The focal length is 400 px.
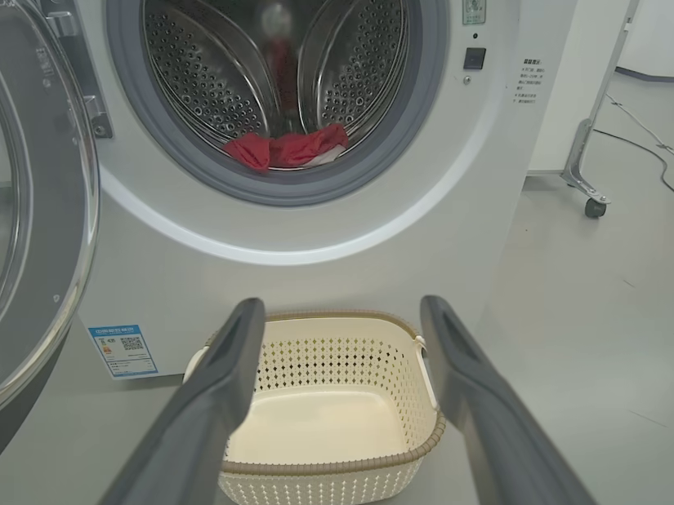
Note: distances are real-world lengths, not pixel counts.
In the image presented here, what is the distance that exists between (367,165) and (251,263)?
191 mm

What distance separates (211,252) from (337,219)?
16.1 cm

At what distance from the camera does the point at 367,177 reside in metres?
0.47

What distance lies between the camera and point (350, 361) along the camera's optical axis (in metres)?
0.57

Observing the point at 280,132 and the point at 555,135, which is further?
the point at 555,135

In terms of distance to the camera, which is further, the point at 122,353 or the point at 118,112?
the point at 122,353

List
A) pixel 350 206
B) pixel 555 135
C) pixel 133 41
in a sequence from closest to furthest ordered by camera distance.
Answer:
pixel 133 41
pixel 350 206
pixel 555 135

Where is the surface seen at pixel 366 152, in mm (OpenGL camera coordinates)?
(34, 114, -458)

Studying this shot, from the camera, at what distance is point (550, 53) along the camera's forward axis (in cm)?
40.8

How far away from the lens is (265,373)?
57.6 cm

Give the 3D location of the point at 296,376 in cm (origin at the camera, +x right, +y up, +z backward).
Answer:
(-5.8, -18.3, -58.2)

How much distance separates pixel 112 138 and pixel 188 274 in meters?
0.18

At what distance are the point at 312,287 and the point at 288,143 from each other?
7.65 inches

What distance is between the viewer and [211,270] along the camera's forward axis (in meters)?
0.51

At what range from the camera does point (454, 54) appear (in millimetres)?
409

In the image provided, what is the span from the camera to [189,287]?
1.684 feet

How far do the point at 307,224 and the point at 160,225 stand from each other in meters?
0.17

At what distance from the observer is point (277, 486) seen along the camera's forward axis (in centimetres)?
38.4

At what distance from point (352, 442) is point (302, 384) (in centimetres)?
11.4

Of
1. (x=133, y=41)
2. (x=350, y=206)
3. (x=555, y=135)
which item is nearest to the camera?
(x=133, y=41)

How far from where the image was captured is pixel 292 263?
20.29 inches

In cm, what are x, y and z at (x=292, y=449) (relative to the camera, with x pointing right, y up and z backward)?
(-5.8, -25.8, -51.4)
